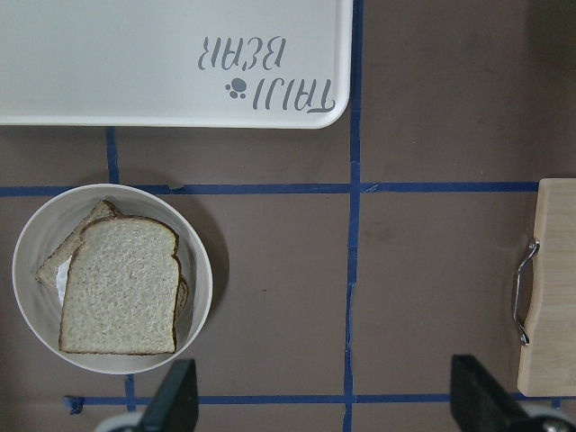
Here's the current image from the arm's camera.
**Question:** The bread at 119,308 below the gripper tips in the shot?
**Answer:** no

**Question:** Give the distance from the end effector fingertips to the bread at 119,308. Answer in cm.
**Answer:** about 30.1cm

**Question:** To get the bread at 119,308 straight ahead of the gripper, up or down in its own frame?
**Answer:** down

